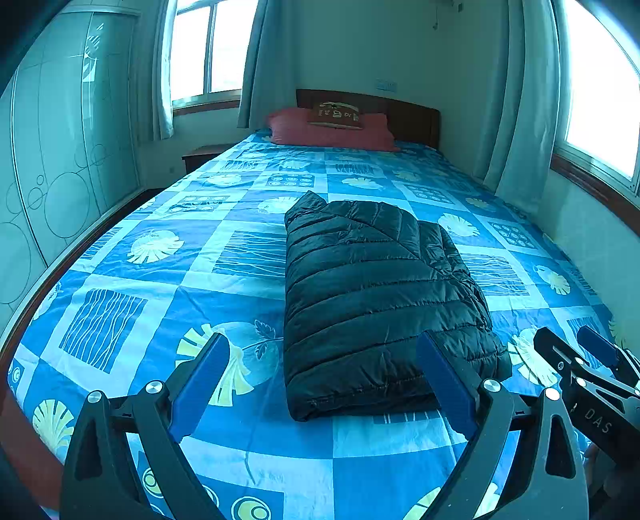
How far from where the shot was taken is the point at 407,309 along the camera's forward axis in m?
0.23

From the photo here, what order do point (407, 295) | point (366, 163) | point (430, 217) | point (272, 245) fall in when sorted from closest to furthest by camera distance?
point (407, 295) → point (272, 245) → point (430, 217) → point (366, 163)

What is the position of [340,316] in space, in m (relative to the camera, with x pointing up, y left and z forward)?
(-0.048, -0.016, 0.242)

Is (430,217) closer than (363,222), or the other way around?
(363,222)

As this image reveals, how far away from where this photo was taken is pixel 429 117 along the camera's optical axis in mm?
1523

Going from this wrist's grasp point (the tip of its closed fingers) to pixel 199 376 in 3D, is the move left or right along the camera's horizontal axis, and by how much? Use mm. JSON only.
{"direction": "left", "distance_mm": 47}

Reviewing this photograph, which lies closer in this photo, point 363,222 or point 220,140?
point 363,222

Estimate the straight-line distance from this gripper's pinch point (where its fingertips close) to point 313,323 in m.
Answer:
0.12

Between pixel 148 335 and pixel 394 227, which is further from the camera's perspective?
pixel 394 227

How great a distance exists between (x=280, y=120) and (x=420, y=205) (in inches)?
47.41

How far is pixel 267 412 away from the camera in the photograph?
0.22 m

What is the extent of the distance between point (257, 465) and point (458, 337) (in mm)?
234

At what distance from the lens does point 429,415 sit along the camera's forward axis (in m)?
0.23

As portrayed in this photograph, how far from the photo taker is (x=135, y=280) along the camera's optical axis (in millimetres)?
339

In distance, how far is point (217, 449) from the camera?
0.585ft

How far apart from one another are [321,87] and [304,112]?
34.9 centimetres

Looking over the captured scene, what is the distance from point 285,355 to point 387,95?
196.8cm

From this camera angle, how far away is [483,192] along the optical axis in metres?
0.94

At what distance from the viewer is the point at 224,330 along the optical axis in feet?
1.00

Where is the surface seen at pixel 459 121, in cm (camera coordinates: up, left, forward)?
(98.4, -90.2, 123.7)

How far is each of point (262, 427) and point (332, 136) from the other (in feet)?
4.84

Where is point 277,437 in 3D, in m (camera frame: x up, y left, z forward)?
(-0.171, 0.047, 0.201)

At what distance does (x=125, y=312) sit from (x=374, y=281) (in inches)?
14.63

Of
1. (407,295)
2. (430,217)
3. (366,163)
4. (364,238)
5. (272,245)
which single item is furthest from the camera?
(366,163)

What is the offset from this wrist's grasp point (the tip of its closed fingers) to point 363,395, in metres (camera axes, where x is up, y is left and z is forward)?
(-0.076, -0.034, 0.061)

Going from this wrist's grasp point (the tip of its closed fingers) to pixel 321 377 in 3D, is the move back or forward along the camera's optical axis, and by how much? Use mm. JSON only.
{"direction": "forward", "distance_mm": 73}

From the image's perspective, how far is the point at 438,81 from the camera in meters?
1.36
